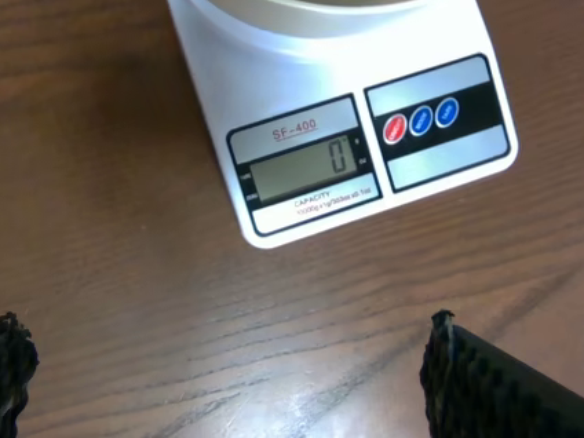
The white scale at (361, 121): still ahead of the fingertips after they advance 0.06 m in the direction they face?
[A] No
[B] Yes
B
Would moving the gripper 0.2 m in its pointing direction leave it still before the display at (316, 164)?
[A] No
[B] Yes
A
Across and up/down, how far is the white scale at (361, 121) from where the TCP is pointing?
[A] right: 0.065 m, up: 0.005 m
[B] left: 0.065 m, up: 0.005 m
A
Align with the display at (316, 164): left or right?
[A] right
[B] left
A
